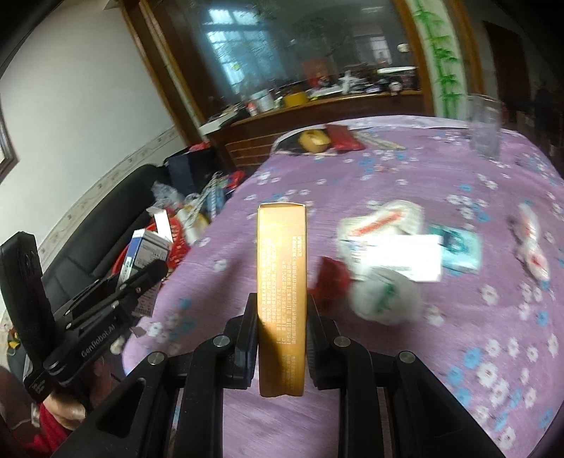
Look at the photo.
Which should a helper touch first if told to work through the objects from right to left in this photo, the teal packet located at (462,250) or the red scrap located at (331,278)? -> the teal packet
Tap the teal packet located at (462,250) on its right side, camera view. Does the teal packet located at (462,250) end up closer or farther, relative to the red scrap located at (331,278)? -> closer
